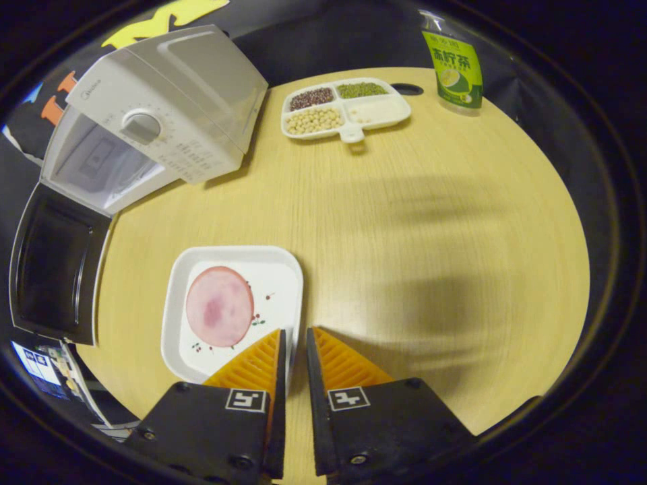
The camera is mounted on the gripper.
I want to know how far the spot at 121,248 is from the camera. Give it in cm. about 28.0 cm
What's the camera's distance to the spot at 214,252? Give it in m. about 0.180 m
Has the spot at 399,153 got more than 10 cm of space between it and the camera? yes
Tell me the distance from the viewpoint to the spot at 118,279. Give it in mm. about 251 mm
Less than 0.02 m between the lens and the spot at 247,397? no
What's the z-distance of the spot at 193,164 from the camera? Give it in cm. about 19.4 cm
